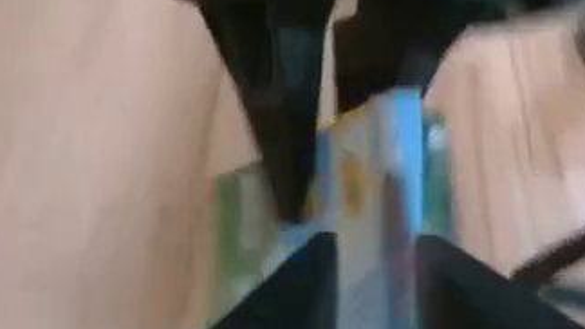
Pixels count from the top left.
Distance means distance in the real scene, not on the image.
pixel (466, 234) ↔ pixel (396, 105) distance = 199 mm
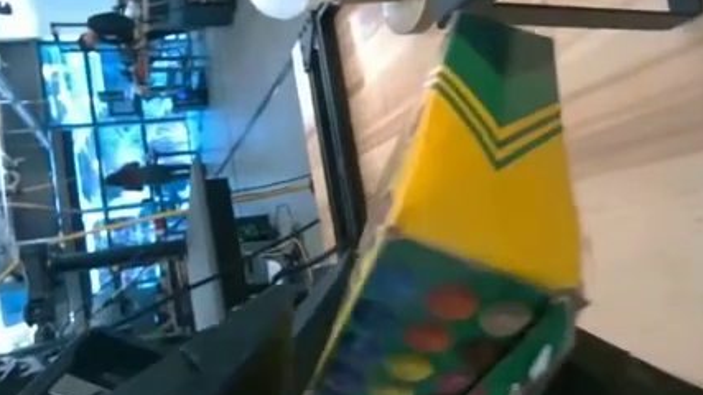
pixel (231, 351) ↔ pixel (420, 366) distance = 29 mm
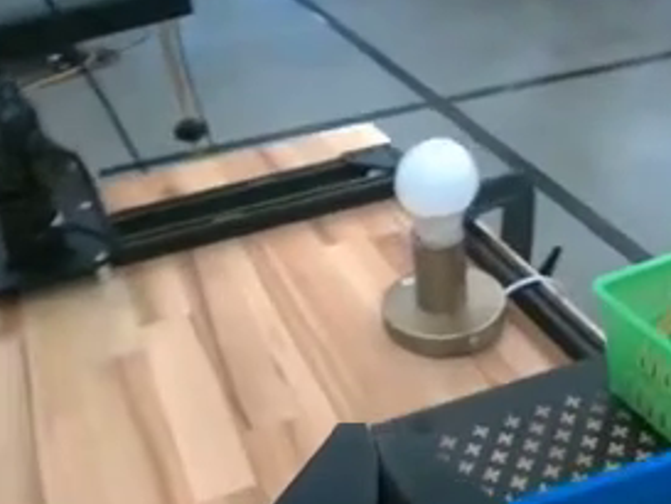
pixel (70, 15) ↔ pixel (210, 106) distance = 2298 mm
